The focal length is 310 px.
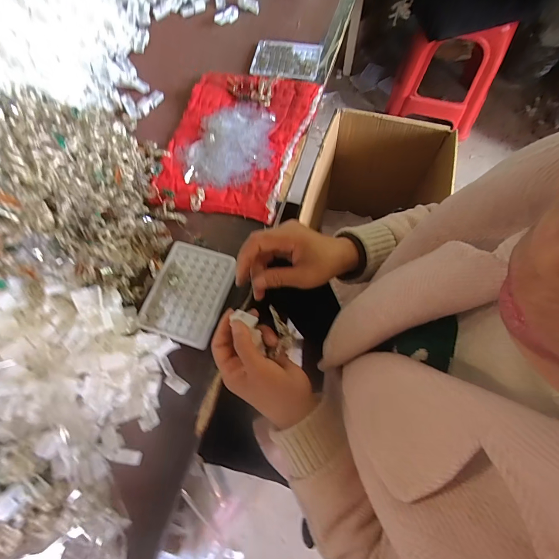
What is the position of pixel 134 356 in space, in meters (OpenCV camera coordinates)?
(-0.178, 0.095, 0.380)

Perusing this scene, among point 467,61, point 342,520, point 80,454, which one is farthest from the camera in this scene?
point 467,61

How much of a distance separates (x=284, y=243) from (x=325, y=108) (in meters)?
1.34

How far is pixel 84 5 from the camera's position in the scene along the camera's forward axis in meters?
0.61

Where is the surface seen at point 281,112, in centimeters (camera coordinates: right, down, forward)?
(0.4, -29.9, 55.4)

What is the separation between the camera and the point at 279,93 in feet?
1.87

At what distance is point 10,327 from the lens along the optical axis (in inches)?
14.04

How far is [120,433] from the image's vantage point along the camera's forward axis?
0.38 meters

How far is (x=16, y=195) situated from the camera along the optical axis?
0.34m

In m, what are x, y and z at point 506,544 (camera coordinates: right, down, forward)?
(0.123, 0.144, 0.168)

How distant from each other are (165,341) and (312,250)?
22.3 cm

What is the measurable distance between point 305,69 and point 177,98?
10.07 inches

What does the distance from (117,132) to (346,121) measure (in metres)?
0.59

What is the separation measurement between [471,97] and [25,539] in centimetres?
173.7

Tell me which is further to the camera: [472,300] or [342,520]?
[342,520]

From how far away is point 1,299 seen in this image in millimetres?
351

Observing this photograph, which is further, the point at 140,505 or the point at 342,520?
the point at 140,505

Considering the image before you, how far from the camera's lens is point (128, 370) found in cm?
37.2

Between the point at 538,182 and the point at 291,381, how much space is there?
268 mm

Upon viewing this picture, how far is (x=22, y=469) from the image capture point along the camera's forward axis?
32.8 cm

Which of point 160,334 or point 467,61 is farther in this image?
point 467,61

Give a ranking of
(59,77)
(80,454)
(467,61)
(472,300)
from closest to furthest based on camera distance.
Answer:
(472,300) → (80,454) → (59,77) → (467,61)

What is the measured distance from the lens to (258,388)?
31.4cm
